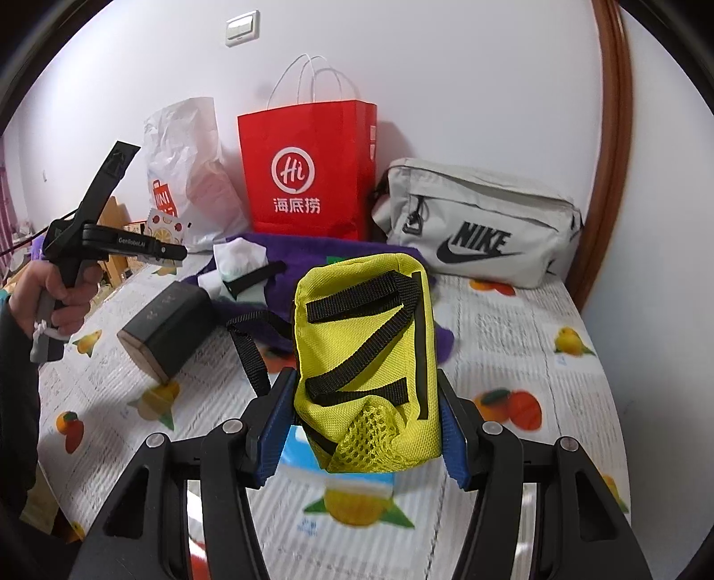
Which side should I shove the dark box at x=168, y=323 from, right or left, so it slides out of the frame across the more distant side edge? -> Left.
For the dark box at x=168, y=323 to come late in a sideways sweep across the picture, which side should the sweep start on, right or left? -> Right.
